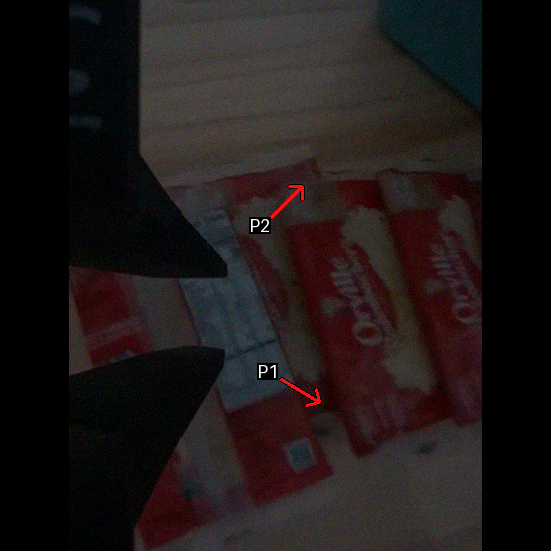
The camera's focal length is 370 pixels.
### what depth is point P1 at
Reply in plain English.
By my estimate, point P1 is 20.6 cm from the camera.

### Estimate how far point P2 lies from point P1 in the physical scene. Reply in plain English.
The real-world distance between point P1 and point P2 is approximately 12.9 cm.

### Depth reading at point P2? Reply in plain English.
Measured from the camera, point P2 is 23.3 cm away.

